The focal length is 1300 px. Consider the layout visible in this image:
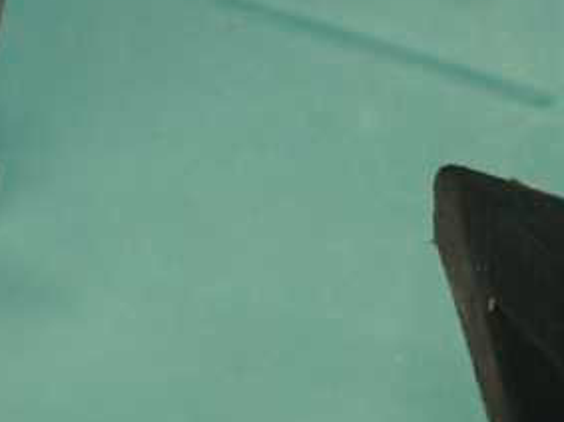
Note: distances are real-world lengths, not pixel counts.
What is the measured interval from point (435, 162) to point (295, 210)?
0.141 ft

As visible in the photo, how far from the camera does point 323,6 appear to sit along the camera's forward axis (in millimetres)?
369

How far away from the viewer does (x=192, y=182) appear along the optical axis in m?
0.384

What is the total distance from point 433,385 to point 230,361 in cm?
6.2

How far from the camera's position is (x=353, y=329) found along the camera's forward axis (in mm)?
393

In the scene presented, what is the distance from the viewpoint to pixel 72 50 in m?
0.376

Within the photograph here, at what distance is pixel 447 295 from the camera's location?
38.9cm

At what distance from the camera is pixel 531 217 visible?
12.8 cm

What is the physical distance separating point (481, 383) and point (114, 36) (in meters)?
0.249

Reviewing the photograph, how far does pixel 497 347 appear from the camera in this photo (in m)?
0.140

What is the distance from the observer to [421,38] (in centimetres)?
37.0

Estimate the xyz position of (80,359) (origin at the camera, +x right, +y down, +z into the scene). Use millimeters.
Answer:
(-62, 46, 401)

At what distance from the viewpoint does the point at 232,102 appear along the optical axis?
0.378m

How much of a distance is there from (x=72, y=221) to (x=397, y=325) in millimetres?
102

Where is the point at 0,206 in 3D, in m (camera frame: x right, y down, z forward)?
(-0.085, -0.001, 0.390)

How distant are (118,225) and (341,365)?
0.080m

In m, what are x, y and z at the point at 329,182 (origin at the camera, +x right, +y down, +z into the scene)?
(0.014, -0.009, 0.382)
